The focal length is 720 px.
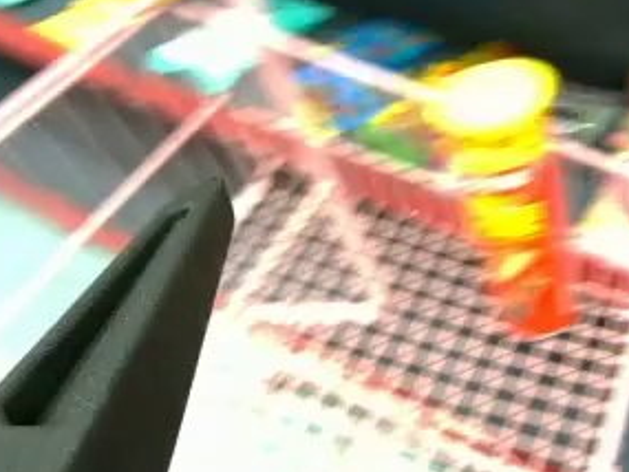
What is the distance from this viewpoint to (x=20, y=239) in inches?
62.44

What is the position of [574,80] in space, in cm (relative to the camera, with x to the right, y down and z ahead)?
(34.2, -20.4, 89.1)

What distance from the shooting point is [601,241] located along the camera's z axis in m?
0.677

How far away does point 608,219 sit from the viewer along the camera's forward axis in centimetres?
68.7

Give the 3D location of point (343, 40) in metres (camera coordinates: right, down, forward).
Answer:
(0.044, -0.259, 0.967)

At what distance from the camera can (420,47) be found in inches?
36.82

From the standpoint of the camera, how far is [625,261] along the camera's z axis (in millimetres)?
655

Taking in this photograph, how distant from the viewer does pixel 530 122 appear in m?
0.407

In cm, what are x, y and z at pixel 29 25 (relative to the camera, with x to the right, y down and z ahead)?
(-39.6, -30.3, 113.6)

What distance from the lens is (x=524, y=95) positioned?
414mm

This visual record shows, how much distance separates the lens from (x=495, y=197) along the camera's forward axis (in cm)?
44.4

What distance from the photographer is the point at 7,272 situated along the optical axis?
1531 millimetres

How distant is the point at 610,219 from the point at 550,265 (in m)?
0.245
